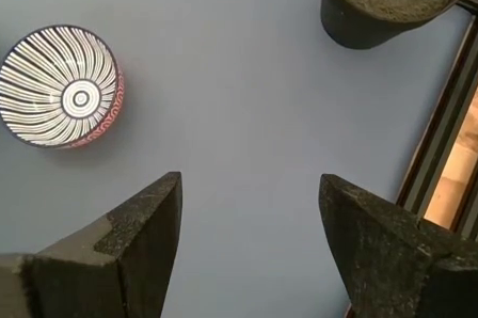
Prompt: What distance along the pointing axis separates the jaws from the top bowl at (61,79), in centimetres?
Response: Approx. 24.9 cm.

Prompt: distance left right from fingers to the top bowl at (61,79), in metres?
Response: Around 0.173 m left.

